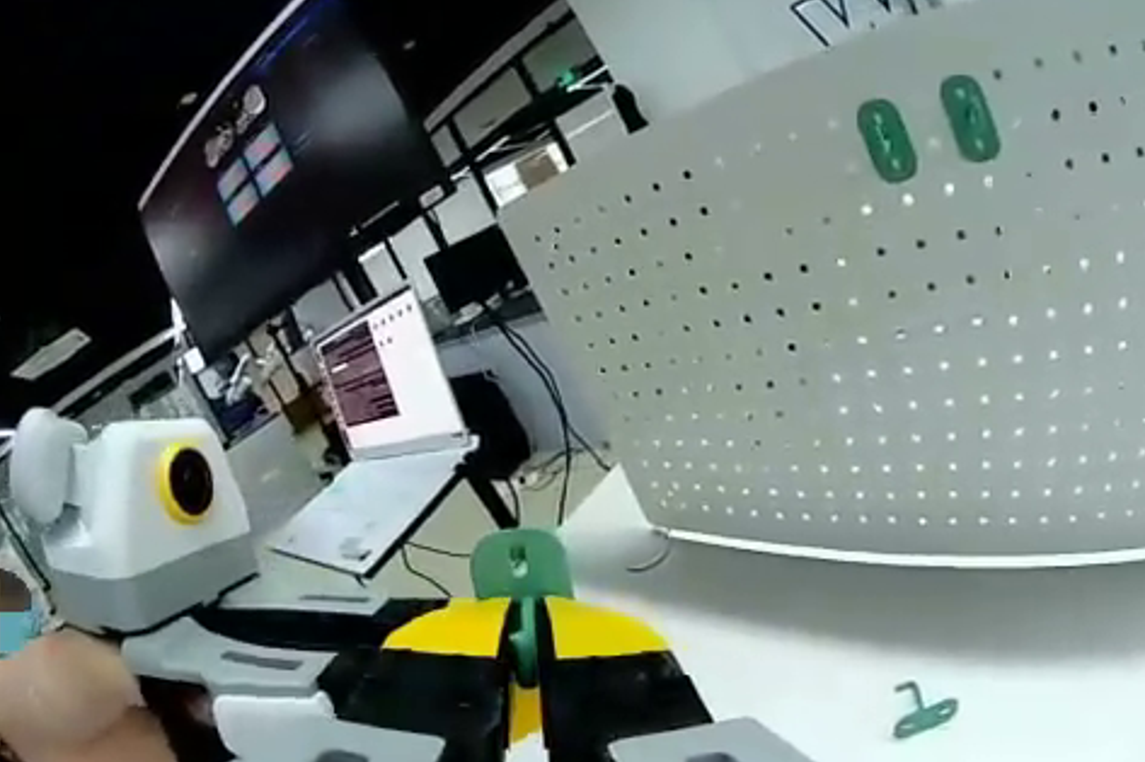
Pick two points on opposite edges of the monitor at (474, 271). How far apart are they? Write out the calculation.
Actual span ≈ 36.6 cm
Edge pixels: (460, 243), (488, 299)
Span in pixels = √((488 - 460)² + (299 - 243)²) = 63 px
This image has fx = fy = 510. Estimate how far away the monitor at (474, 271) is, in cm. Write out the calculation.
Depth = focal length × actual span / span in pixels = 510 × 36.6 / 63 = 296.3 cm
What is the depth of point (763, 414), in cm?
35.1
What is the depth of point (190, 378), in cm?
473.7
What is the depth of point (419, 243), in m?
5.40
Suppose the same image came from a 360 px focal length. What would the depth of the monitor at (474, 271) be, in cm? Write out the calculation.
Depth = focal length × actual span / span in pixels = 360 × 36.6 / 63 = 209.1 cm
